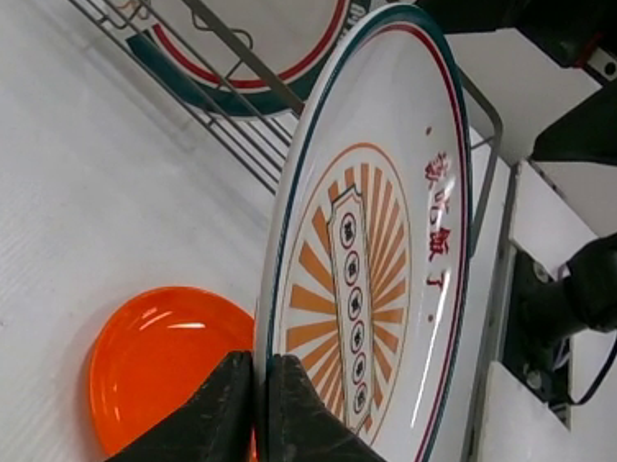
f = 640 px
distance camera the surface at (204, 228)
48.7 cm

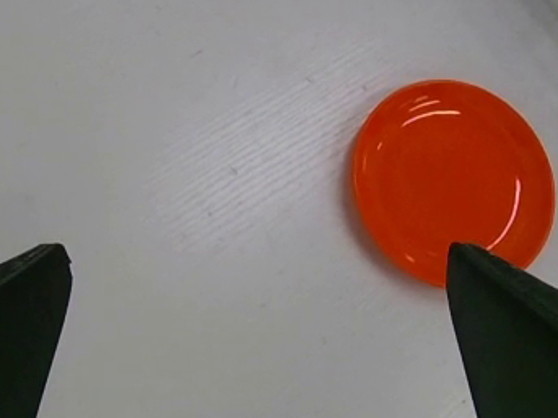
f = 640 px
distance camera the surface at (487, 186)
45.4 cm

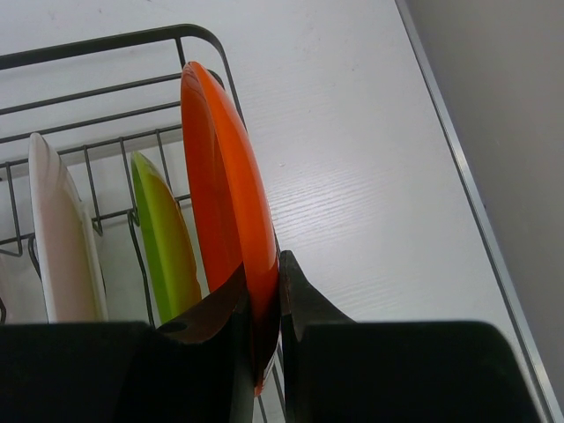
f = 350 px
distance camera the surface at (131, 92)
31.5 cm

